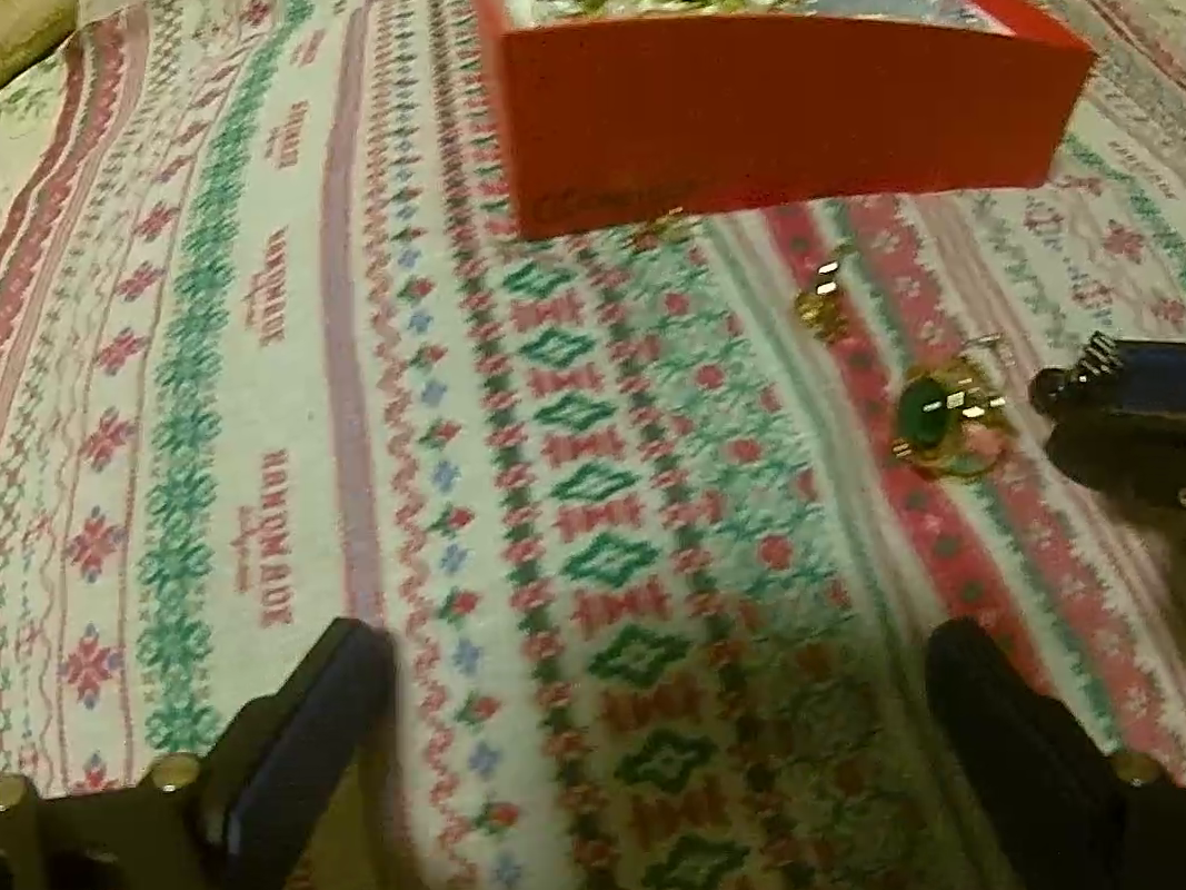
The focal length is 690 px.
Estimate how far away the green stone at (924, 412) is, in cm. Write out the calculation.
Physical size ≈ 1.5 cm
Edge pixels: (924, 376), (924, 451)
Size in the image = 451 - 376 = 75 px
Distance from the camera = focal length * physical size / size in the image = 690 * 1.5 / 75 = 13.8 cm
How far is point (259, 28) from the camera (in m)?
0.27
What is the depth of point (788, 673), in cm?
10.9
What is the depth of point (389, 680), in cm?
10.6
